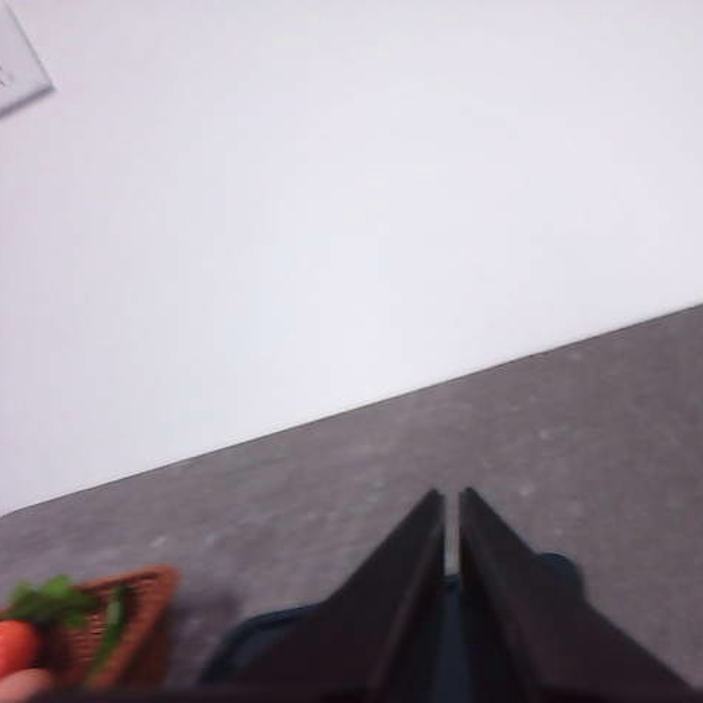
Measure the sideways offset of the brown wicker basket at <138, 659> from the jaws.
20.8 centimeters left

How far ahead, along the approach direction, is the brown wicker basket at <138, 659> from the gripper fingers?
roughly 23.5 centimeters

